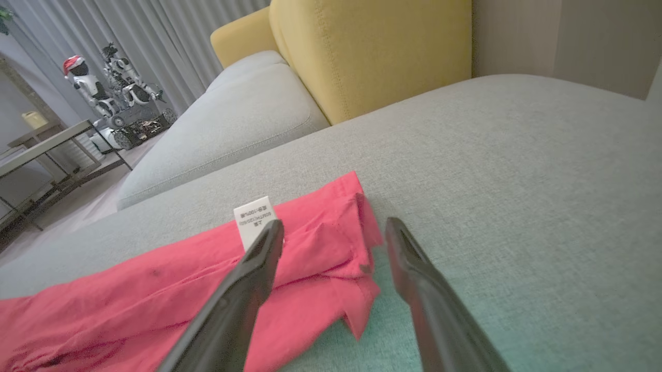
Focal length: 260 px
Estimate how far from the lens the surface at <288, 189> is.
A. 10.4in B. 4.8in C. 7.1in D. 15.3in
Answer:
A
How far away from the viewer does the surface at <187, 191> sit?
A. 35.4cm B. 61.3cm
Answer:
A
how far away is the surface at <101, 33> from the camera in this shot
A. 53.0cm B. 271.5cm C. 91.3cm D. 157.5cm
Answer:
B
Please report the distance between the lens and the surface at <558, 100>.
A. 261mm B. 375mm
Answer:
A
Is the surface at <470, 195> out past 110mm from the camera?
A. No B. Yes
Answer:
B
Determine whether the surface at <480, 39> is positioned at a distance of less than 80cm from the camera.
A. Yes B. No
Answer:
A
